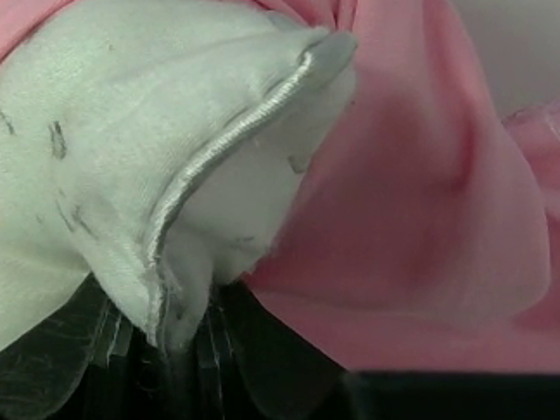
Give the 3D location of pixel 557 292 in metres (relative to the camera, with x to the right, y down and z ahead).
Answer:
(0.091, 0.027, 0.243)

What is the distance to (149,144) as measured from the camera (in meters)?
0.096

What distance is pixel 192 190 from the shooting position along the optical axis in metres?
0.095

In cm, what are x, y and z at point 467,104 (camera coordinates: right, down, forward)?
(4.7, -2.7, 18.0)

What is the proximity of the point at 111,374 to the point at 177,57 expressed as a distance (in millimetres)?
51

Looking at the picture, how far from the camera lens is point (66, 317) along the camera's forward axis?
0.317ft

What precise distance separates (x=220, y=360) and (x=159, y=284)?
0.046 feet

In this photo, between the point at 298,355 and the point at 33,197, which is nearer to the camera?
the point at 298,355

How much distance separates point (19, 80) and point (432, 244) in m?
0.117

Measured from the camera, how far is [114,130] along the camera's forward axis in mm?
100

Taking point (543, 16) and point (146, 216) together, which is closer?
point (146, 216)

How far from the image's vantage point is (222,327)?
0.095 metres

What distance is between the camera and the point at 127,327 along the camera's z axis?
0.312ft

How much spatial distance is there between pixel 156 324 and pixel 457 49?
0.394ft

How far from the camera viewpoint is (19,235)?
125mm

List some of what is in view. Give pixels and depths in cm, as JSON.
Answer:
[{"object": "off-white pillow", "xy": [120, 140], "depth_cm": 9.8}]

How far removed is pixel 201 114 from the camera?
0.096 m
